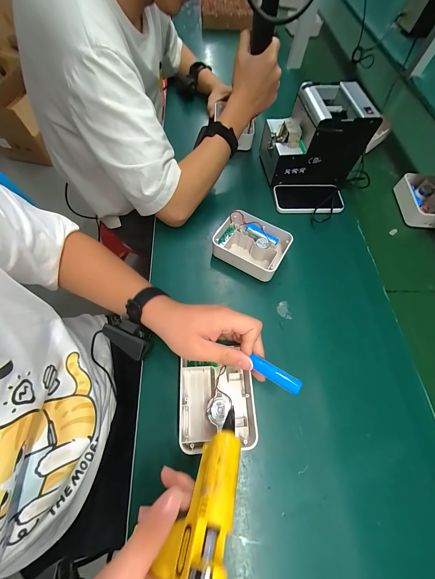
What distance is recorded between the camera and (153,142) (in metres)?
0.36

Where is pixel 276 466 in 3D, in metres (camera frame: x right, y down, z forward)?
(0.079, 0.241, 0.310)

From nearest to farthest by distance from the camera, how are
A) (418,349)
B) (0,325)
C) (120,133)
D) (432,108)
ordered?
(0,325) → (120,133) → (418,349) → (432,108)

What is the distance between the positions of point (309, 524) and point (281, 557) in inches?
1.92

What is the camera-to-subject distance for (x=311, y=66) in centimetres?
80.6

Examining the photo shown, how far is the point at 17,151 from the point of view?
1.46 meters

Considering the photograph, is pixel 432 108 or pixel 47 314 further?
pixel 432 108

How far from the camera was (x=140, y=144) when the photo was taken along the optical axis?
35.5 cm

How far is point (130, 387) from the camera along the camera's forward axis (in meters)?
0.47

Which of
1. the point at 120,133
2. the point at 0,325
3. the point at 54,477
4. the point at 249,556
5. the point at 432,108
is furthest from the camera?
the point at 432,108

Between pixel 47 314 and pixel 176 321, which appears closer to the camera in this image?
pixel 176 321

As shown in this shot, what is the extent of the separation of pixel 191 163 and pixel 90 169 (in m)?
0.26

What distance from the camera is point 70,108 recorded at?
371 millimetres

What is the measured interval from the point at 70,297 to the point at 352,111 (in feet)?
2.34

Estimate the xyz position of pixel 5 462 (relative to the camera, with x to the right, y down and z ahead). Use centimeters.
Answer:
(-21.5, 17.6, 23.3)

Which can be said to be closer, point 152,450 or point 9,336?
point 9,336

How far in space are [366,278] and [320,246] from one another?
4.25 inches

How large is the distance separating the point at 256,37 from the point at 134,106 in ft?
0.71

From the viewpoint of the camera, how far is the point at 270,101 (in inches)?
17.83

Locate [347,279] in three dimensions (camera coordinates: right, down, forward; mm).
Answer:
(255, -20, 450)

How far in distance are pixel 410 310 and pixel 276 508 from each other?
46.2 centimetres

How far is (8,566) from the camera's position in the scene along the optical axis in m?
0.28

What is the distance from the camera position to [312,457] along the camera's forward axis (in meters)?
0.32
